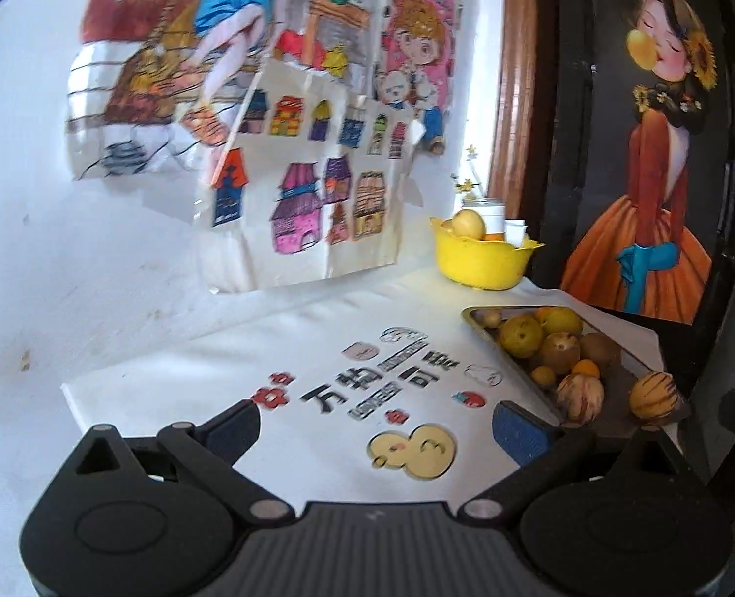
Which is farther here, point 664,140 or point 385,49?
point 664,140

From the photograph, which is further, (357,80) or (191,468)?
(357,80)

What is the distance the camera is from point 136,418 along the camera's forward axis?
0.231m

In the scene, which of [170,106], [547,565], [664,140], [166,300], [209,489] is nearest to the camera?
[547,565]

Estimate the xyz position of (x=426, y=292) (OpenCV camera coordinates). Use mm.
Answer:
(96, -11, 591)

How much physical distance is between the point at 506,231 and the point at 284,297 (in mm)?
437

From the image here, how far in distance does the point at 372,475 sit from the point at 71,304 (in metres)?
0.290

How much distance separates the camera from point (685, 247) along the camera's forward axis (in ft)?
2.663

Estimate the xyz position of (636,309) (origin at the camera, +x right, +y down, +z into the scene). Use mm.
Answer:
(829, 24, 904)

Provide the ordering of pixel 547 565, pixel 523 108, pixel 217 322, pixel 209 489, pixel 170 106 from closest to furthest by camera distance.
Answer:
pixel 547 565 < pixel 209 489 < pixel 170 106 < pixel 217 322 < pixel 523 108

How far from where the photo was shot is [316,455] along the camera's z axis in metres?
0.233

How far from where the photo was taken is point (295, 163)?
401 millimetres

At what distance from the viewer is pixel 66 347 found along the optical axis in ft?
0.802

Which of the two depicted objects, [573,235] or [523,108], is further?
[573,235]

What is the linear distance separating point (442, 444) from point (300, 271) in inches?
11.00

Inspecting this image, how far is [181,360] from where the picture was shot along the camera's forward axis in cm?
31.6

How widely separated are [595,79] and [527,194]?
1.420 ft

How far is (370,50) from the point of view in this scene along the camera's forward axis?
43.3 centimetres

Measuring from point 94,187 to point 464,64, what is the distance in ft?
2.310

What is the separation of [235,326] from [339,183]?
227mm

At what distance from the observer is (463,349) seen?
41.5 centimetres

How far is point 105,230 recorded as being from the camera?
257mm

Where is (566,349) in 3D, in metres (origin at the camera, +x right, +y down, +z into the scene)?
(0.220, 0.054, 0.358)
